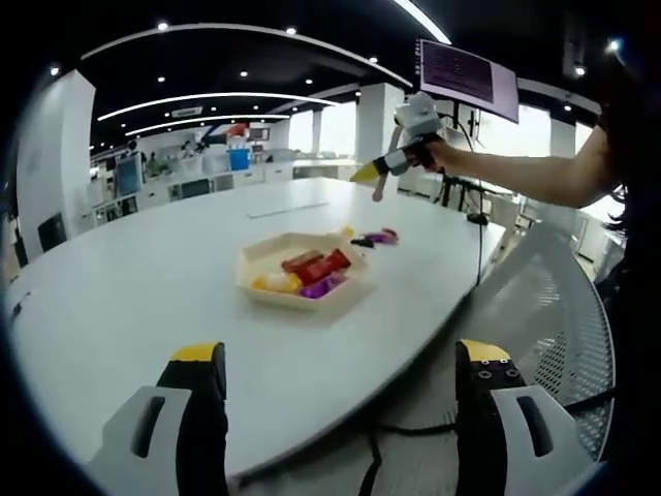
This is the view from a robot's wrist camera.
How far does the point at (377,274) lie from the point of view of this shot, in cm? Number only. -> 37
Distance of the point at (351,196) from the lens, in cm? Number only. -> 92
Give me the range from the camera to the point at (284,159). Answer in cm. Number only. -> 366
